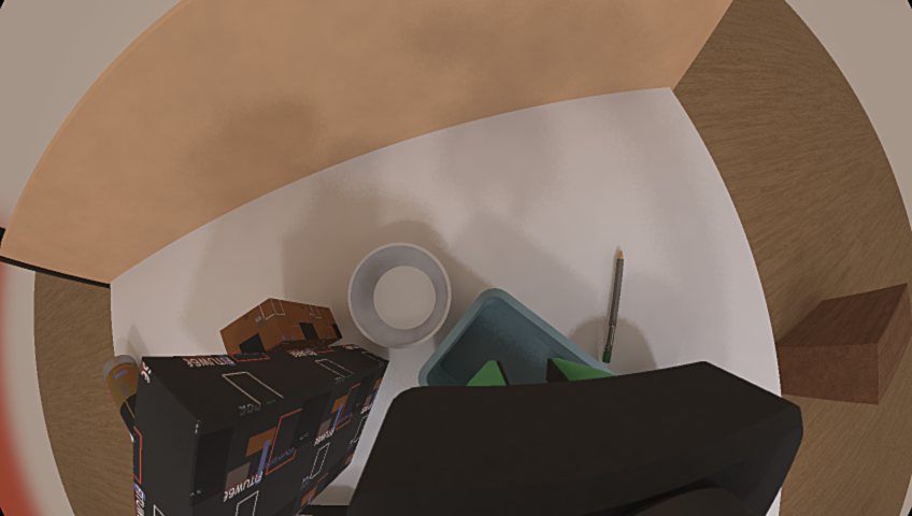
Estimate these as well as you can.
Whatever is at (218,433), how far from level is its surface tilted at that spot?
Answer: 90°
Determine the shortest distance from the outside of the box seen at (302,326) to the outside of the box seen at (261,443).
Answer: 12mm
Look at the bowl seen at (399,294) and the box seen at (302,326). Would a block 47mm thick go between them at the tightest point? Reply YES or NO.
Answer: NO
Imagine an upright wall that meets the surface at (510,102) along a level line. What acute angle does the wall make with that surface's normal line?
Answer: 90°
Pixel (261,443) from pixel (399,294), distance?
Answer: 191mm
